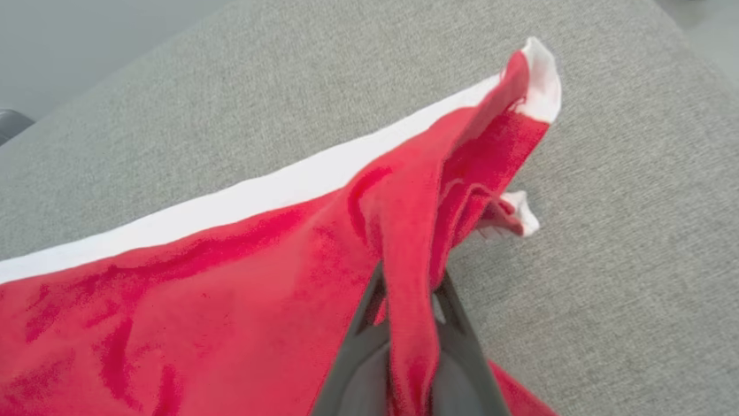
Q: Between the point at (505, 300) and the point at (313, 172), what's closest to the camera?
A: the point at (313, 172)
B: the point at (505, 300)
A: B
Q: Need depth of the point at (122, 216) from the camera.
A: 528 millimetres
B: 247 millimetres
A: B
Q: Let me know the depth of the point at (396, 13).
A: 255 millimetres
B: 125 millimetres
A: A
